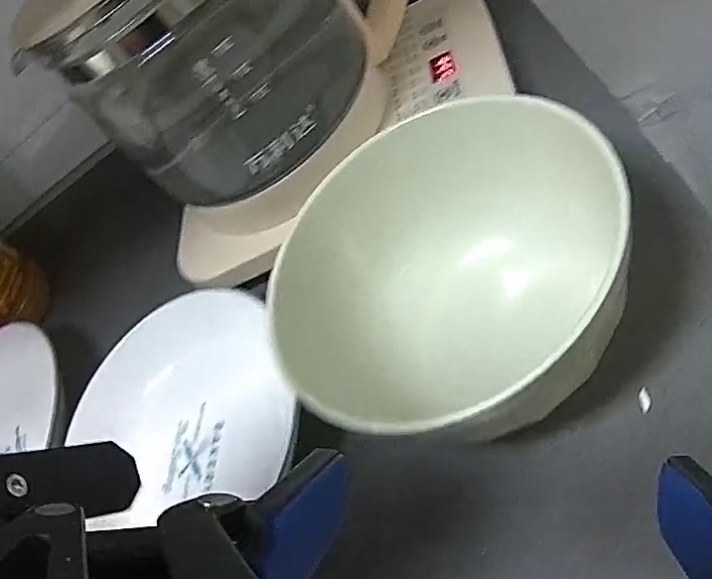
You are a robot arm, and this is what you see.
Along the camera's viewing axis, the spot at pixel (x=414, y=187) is 342 millimeters out.
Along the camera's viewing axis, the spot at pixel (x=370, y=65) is 419 millimeters out.
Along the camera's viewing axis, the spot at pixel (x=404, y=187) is 342 millimeters out.
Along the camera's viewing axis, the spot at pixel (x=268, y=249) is 422 millimeters out.
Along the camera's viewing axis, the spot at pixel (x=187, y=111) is 361 millimeters out.
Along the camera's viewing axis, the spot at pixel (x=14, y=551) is 83 millimeters out.
